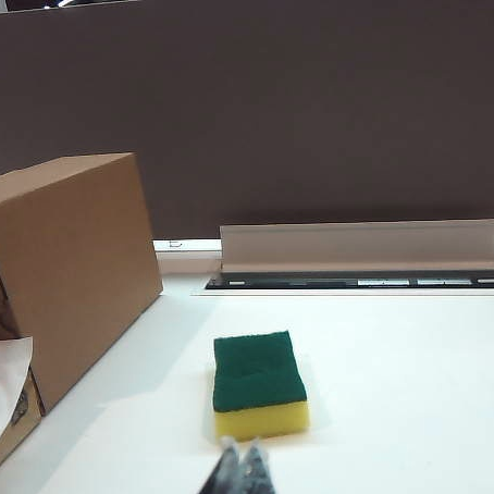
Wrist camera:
- the sponge located at <259, 384>_width (centimetres): 6.8
- estimated depth of the sponge located at <259, 384> (centimetres): 38.2
- the box located at <56, 262> z-depth (centimetres): 42.0
